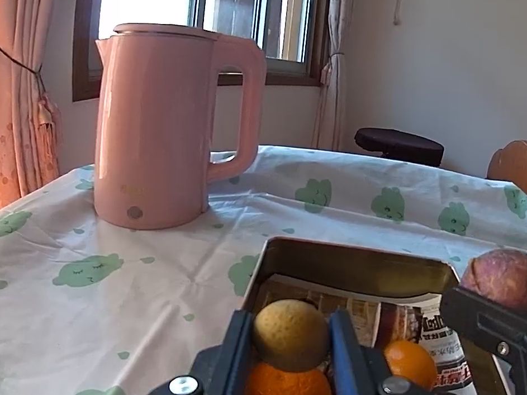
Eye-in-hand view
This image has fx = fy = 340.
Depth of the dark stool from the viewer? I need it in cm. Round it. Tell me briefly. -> 196 cm or so.
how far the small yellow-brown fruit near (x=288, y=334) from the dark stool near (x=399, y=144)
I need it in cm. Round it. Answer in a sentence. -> The distance is about 205 cm.
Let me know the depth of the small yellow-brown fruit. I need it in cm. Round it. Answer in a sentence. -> Its depth is about 11 cm.
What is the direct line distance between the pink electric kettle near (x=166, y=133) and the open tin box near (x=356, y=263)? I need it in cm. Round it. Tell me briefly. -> Around 22 cm.
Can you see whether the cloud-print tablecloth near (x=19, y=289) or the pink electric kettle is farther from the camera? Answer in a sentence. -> The pink electric kettle lies farther out.
